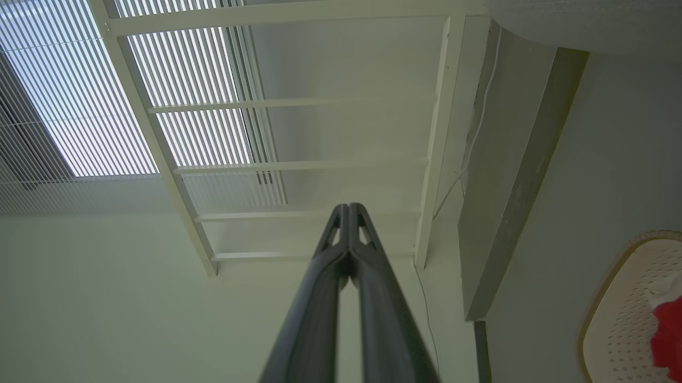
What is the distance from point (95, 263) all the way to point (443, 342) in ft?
4.829

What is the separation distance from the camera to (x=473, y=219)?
0.894 m

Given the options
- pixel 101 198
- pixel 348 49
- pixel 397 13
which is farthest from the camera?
pixel 101 198

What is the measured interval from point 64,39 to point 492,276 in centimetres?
165.0

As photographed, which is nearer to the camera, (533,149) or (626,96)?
(626,96)

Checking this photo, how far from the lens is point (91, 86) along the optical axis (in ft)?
2.996

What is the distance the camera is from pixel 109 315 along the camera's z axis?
101.6cm

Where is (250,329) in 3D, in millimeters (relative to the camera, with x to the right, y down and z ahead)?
(-346, 529, 975)

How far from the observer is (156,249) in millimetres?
1080

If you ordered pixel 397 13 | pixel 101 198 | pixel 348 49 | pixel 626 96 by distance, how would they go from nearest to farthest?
pixel 626 96 < pixel 397 13 < pixel 348 49 < pixel 101 198

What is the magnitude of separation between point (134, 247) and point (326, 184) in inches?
34.49

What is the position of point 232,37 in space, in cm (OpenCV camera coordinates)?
(-29.9, -42.4, 69.9)

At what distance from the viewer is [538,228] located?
0.664m

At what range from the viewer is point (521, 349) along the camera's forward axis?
0.742 m

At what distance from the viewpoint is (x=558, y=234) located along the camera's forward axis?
59.7cm

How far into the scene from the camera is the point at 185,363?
95.1 centimetres

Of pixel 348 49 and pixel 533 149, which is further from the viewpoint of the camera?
pixel 348 49

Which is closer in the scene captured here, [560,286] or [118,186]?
[560,286]

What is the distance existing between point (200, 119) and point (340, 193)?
571mm

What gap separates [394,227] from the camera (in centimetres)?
104.3

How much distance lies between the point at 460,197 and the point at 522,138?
444 millimetres

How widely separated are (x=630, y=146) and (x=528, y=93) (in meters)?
0.233

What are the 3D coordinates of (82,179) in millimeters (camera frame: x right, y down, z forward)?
(-1168, -52, 1120)
